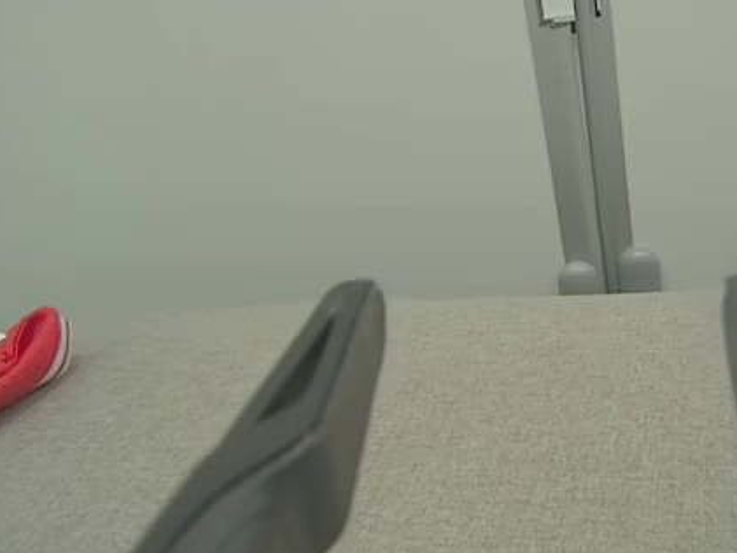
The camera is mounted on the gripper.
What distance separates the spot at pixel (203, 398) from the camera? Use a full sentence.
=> From where the picture was taken, the spot at pixel (203, 398) is about 46.9 centimeters away.
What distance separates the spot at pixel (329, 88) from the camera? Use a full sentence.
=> From where the picture was taken, the spot at pixel (329, 88) is about 79.1 centimeters away.
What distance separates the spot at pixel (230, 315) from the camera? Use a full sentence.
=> From where the picture was taken, the spot at pixel (230, 315) is about 56.9 centimeters away.
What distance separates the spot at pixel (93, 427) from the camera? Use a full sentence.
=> From where the picture was taken, the spot at pixel (93, 427) is about 46.5 centimeters away.
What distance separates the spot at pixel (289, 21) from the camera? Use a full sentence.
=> From where the picture was taken, the spot at pixel (289, 21) is about 77.3 centimeters away.
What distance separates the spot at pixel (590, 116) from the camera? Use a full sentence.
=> From where the picture was taken, the spot at pixel (590, 116) is about 73.2 centimeters away.
